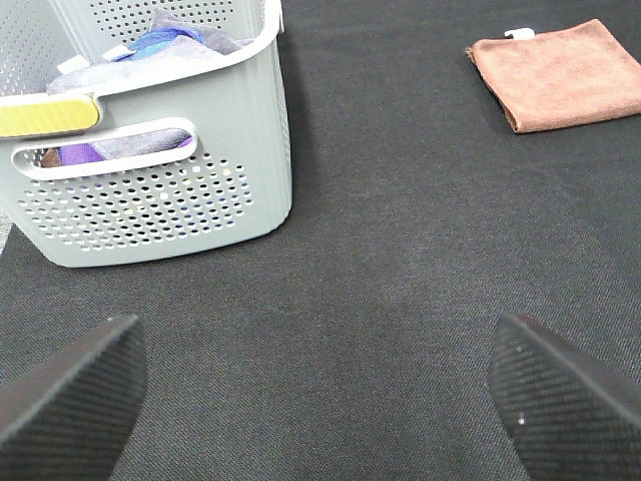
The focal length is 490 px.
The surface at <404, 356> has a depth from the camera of 0.361 m.
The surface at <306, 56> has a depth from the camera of 0.618 m.
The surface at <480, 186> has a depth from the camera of 0.459 m.
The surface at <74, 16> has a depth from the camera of 0.545 m.
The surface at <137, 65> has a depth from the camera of 0.479 m.
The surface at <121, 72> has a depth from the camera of 0.473 m.
